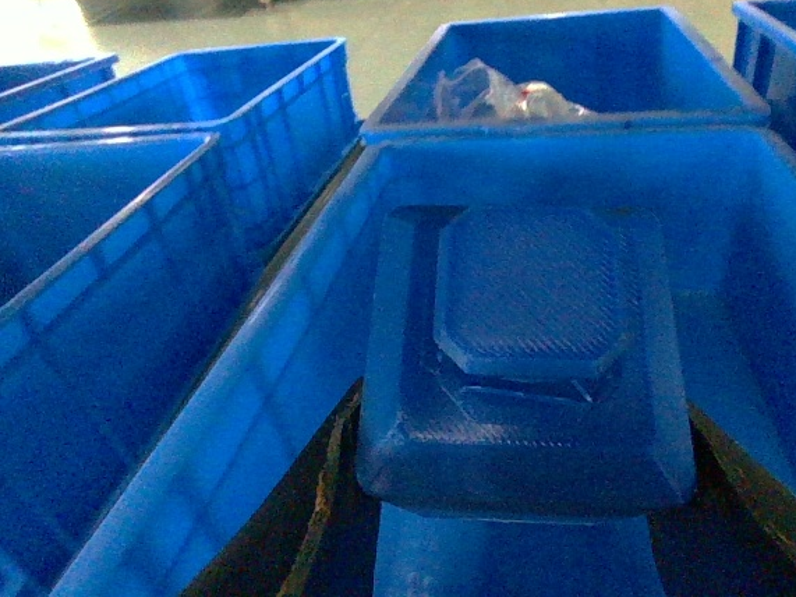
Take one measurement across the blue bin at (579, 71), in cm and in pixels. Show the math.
Real span ≈ 35.1 cm
Edges: (401, 80), (728, 65)
Apparent span = √((728 - 401)² + (80 - 65)²) = 327 px
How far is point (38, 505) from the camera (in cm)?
34.9
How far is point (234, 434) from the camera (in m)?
0.26
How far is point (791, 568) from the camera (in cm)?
6.0
